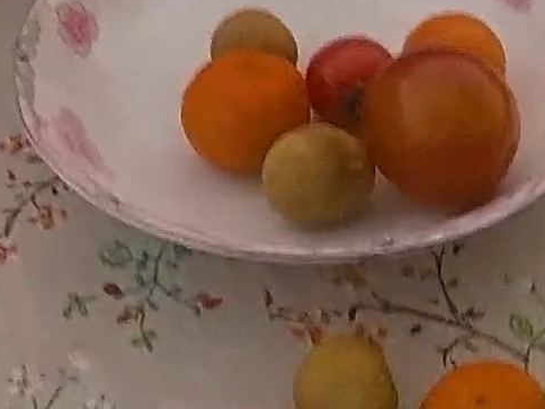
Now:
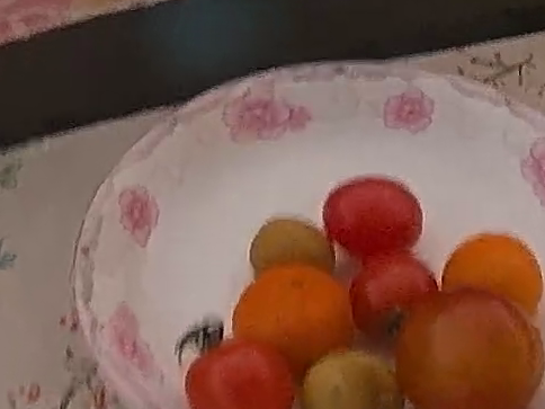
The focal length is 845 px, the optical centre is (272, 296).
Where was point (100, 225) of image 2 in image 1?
[38, 35]
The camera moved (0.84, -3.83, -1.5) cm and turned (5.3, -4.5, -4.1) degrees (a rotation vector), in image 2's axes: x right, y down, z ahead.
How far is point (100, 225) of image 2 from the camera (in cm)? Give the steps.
Match in image 1: (38, 35)
Lens distortion: too large to triangulate
Estimated depth ~ 27.3 cm
